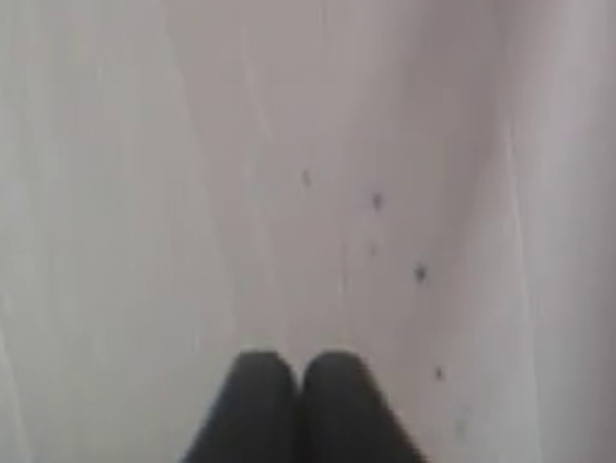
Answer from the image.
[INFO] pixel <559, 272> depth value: 85 cm.
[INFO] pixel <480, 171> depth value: 86 cm.
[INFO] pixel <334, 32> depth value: 88 cm.
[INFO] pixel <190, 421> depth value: 109 cm.
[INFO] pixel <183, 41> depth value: 95 cm.
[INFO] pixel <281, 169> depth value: 94 cm.
